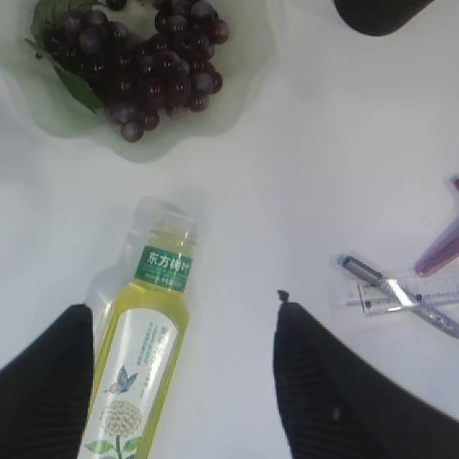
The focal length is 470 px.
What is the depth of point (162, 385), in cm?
34.2
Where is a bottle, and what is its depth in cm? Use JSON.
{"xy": [147, 322], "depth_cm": 33.8}
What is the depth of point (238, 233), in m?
0.411
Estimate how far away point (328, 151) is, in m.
0.426
